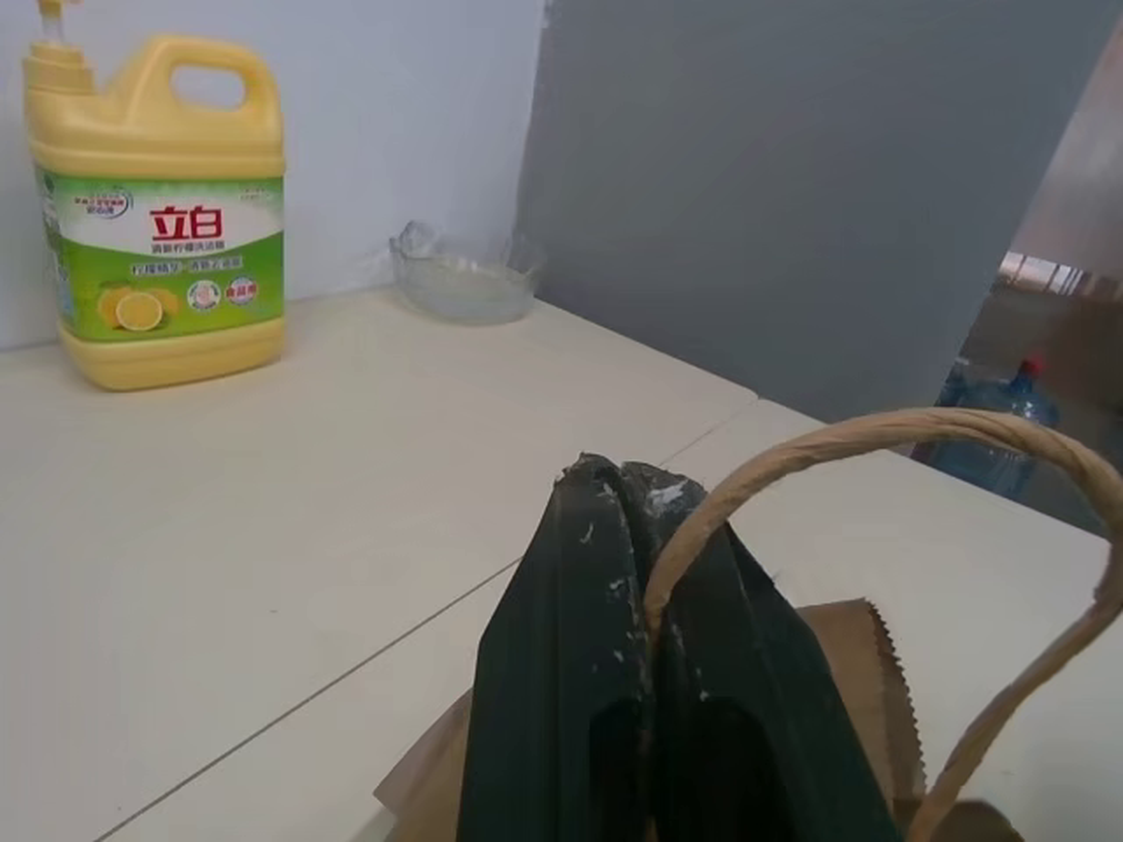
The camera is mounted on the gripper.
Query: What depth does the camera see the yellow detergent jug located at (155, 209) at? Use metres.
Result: 0.423
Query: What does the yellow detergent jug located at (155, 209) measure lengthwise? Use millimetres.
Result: 217
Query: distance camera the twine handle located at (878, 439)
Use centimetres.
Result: 6.7
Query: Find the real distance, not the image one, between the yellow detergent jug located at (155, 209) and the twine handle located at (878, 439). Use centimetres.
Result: 47.3
